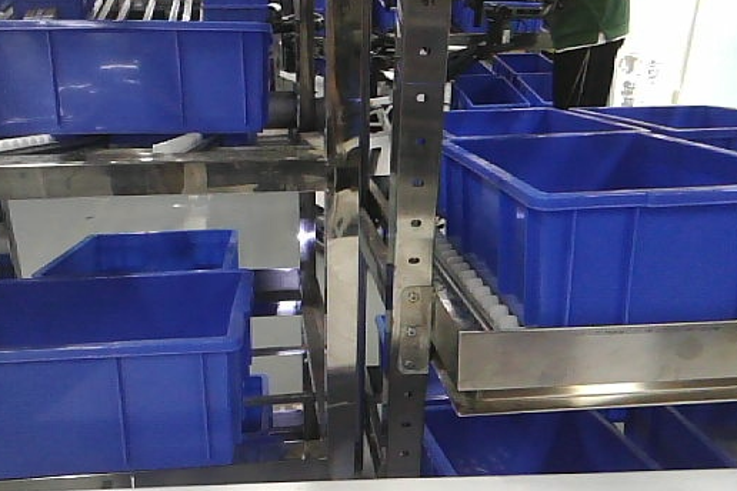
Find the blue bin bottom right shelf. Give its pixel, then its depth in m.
(684, 436), 1.290 m
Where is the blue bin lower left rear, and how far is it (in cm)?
(144, 251), 156.7 cm
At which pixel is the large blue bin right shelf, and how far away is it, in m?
(602, 224), 0.748 m
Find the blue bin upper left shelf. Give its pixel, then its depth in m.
(84, 79), 1.111 m
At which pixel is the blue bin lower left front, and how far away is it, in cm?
(16, 377), 84.1 cm
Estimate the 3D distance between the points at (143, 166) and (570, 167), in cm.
73.6
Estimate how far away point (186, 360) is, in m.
0.84
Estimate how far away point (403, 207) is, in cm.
81.8
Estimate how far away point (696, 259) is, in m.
0.77
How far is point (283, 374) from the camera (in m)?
2.27
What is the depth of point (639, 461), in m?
1.21
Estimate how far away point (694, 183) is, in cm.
100.7
